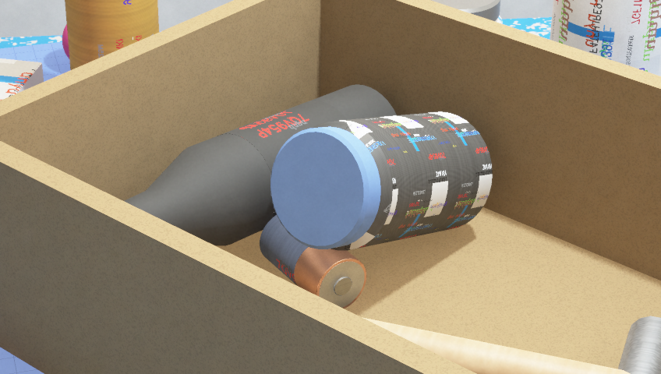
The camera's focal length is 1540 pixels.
How far do you reckon the battery at x=314, y=266 is from the jar at x=379, y=179 (cm)?
Answer: Approx. 6.6 cm.
distance camera the jar at x=379, y=179
Report lengths in cm.
Answer: Approx. 80.7 cm.
What depth does the camera see the surface at x=248, y=74 at (cm)?
Answer: Approx. 93.9 cm.
Which is the more distant of the surface at x=240, y=113 and the surface at x=291, y=340?
Answer: The surface at x=240, y=113.
What is the Euclidean distance between the surface at x=248, y=74 and the surface at x=240, y=113 (cm)?
Answer: Approx. 2.5 cm.
Report the depth value at the battery at x=314, y=266. Report lengths in cm.
Answer: Approx. 83.7 cm.
Checking: how far is the surface at x=129, y=147 from the surface at x=323, y=251 (cm)?
Answer: Approx. 13.1 cm.
I want to know how far the surface at x=436, y=148 is from the surface at x=291, y=340. Report lengths in cm.
Answer: Approx. 23.1 cm.
